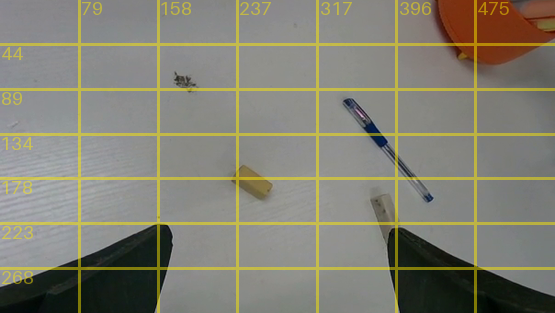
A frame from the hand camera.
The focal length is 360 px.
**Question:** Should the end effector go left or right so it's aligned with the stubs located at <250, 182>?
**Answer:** Left.

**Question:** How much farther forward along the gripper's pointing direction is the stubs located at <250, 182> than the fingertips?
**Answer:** 12.2 cm.

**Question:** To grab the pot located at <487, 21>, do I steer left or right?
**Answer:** Right.

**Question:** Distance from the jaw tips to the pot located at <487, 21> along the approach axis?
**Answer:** 32.7 cm.

